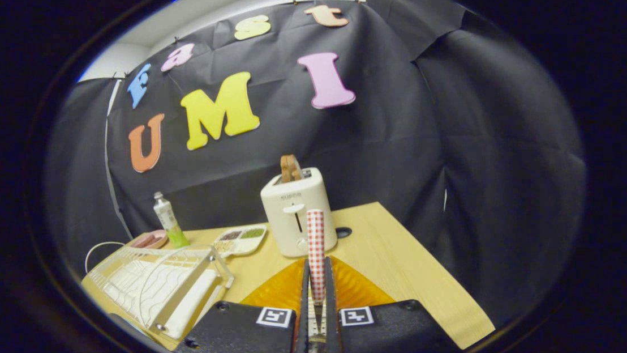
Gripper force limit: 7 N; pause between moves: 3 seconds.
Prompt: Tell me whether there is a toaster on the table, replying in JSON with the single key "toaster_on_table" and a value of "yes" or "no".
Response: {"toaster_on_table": "yes"}

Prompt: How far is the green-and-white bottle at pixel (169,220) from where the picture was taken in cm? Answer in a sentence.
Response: The distance from the camera to the green-and-white bottle at pixel (169,220) is 40 centimeters.

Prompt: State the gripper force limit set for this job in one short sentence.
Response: The gripper force limit is 7 N.

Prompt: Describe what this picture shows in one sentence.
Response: A gripper holds something with a red-and-white checked pattern in front of a white toaster on a wooden table, with a wire rack, a bottle and a divided dish nearby and colorful letters on a black cloth behind.

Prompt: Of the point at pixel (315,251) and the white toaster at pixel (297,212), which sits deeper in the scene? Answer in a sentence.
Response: Between the point at pixel (315,251) and the white toaster at pixel (297,212), the more distant from the lens is the white toaster.

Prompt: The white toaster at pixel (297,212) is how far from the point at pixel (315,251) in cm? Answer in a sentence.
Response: The segment joining the point at pixel (315,251) and the white toaster at pixel (297,212) has a length of 18 centimeters.

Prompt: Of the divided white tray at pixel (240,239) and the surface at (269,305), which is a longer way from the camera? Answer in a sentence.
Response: Of the divided white tray at pixel (240,239) and the surface at (269,305), the one with the larger depth is the divided white tray at pixel (240,239).

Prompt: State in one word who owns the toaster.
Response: Unknown

